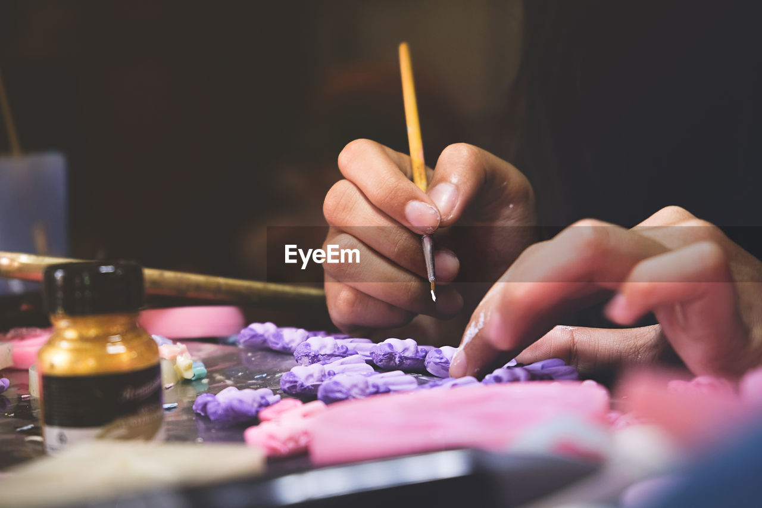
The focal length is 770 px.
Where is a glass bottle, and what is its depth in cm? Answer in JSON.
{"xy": [97, 356], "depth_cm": 25.7}
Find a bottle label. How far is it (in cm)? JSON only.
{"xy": [102, 407], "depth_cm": 25.3}
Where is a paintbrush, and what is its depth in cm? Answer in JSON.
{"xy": [415, 150], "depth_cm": 35.8}
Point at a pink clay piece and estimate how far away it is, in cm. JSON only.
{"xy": [449, 418], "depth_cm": 25.1}
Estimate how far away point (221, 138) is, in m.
0.412
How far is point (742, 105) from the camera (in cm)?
33.3
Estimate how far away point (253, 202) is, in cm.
39.5
